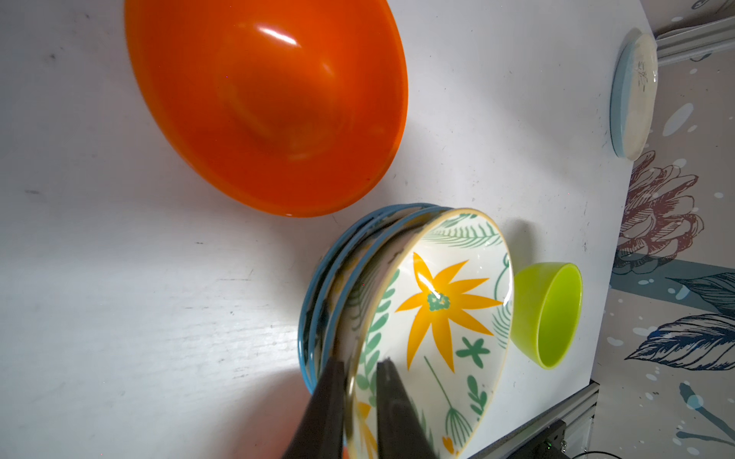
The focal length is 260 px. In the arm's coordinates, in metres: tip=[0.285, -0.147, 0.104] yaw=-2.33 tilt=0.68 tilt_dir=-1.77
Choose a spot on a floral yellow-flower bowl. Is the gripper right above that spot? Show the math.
Floral yellow-flower bowl: at (435, 316)
Spot straight below the gripper: (285, 291)
Offset right in the picture: about 0.082 m
Offset up in the picture: about -0.016 m
Picture right, in the arm's axes = (cos(yaw), sin(yaw)) = (cos(-2.33), sin(-2.33)) = (-0.688, -0.725)
Picture up, in the arm's axes = (-sin(yaw), cos(yaw)) = (0.725, -0.688)
Move = offset right * picture right + offset up * picture up = 0.082 * (-0.688, -0.725) + (-0.016) * (0.725, -0.688) = (-0.068, -0.048) m
Target = tip + move = (0.285, -0.147) + (-0.068, -0.048) = (0.217, -0.195) m
Length of the move = sqrt((-0.068)^2 + (-0.048)^2) = 0.083 m
Lined up (within 0.02 m)? 0.083 >= 0.02, so no
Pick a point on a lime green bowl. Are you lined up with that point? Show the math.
Lime green bowl: at (537, 305)
Spot straight below the gripper: (285, 291)
Offset right in the picture: about 0.230 m
Offset up in the picture: about -0.045 m
Picture right, in the arm's axes = (cos(yaw), sin(yaw)) = (cos(-2.33), sin(-2.33)) = (-0.688, -0.725)
Picture up, in the arm's axes = (-sin(yaw), cos(yaw)) = (0.725, -0.688)
Move = offset right * picture right + offset up * picture up = 0.230 * (-0.688, -0.725) + (-0.045) * (0.725, -0.688) = (-0.191, -0.136) m
Target = tip + move = (0.285, -0.147) + (-0.191, -0.136) = (0.094, -0.283) m
Length of the move = sqrt((-0.191)^2 + (-0.136)^2) = 0.234 m
Lined up (within 0.02 m)? 0.234 >= 0.02, so no
